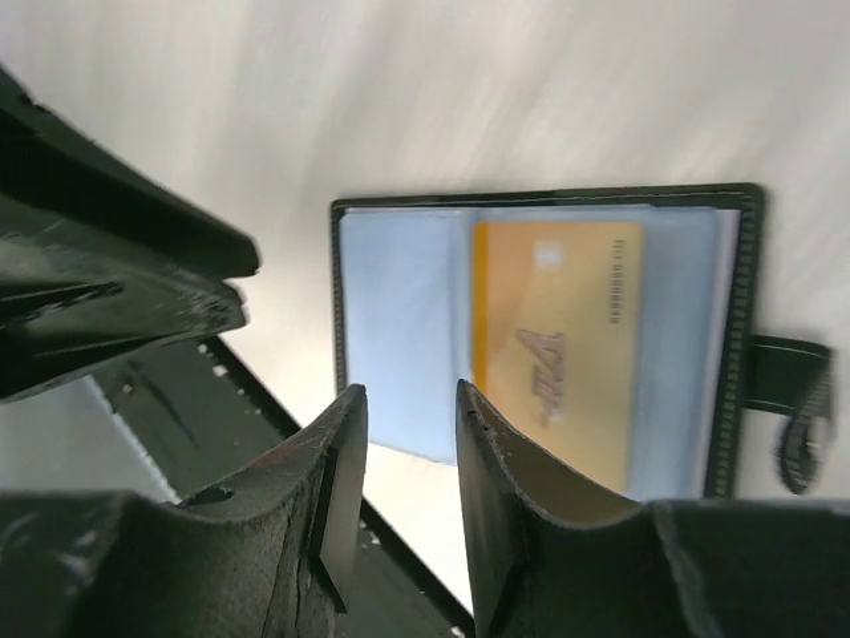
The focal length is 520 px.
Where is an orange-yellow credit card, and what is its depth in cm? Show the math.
Location: (555, 286)
Edges: (473, 349), (635, 357)
Size in the image = √((635 - 473)² + (357 - 349)²) = 162 px
Actual size ≈ 5.4 cm
Depth = focal length × actual size / size in the image = 520 × 5.4 / 162 = 17.3 cm
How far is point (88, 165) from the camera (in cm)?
15.7
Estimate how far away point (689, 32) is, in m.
0.139
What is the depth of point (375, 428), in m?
0.227
